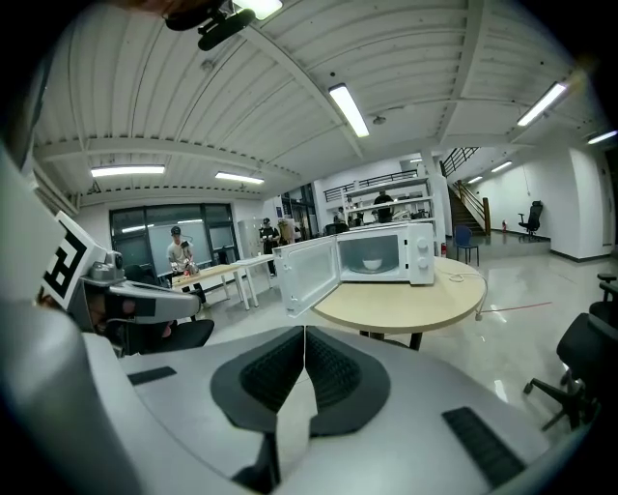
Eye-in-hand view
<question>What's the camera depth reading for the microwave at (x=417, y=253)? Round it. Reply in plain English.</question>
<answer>In this image, the depth of the microwave at (x=417, y=253) is roughly 0.5 m.</answer>
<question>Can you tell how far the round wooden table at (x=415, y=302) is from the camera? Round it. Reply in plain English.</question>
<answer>The depth of the round wooden table at (x=415, y=302) is 0.4 m.</answer>
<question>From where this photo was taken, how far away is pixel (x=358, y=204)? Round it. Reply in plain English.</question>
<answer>Seen from the camera, pixel (x=358, y=204) lies at a depth of 3.4 m.</answer>
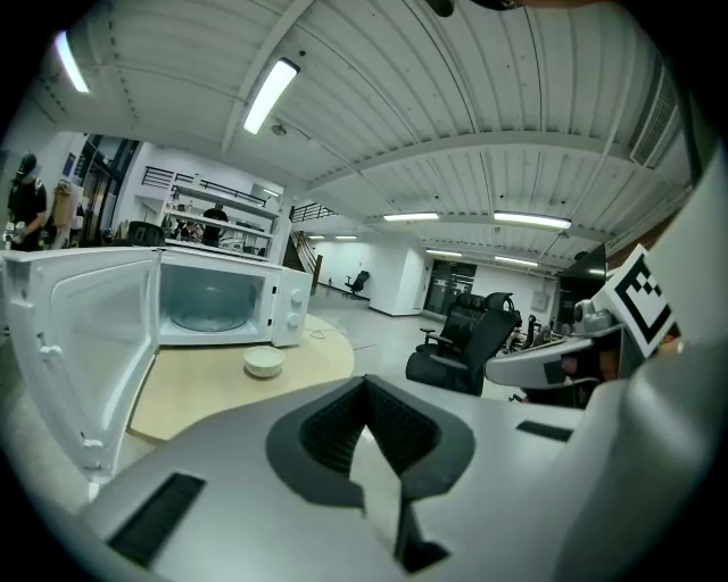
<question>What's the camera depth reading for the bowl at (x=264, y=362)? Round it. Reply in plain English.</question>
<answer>In this image, the depth of the bowl at (x=264, y=362) is roughly 0.4 m.</answer>
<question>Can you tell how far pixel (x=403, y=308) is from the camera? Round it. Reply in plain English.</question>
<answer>The depth of pixel (x=403, y=308) is 5.7 m.</answer>
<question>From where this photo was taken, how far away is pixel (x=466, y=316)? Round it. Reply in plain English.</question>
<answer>Seen from the camera, pixel (x=466, y=316) lies at a depth of 1.9 m.</answer>
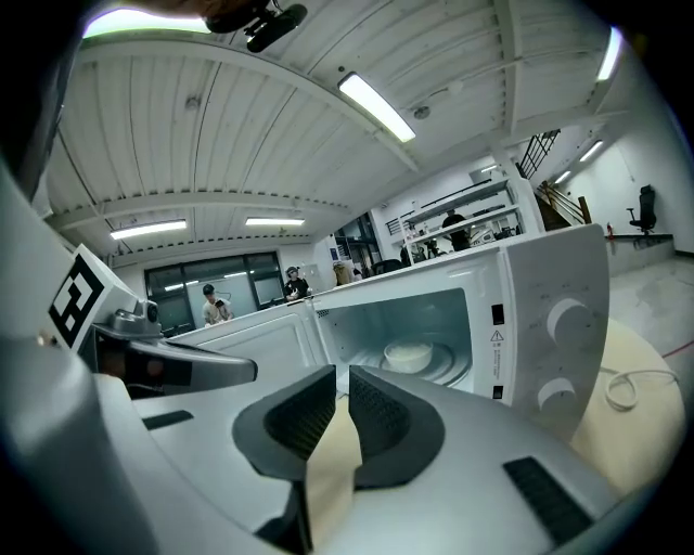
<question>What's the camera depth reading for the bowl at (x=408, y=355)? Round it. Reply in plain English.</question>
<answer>In this image, the depth of the bowl at (x=408, y=355) is roughly 0.3 m.</answer>
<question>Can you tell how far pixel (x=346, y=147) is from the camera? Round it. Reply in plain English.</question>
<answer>The depth of pixel (x=346, y=147) is 2.0 m.</answer>
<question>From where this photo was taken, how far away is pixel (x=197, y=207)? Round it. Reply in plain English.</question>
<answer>Seen from the camera, pixel (x=197, y=207) lies at a depth of 2.1 m.</answer>
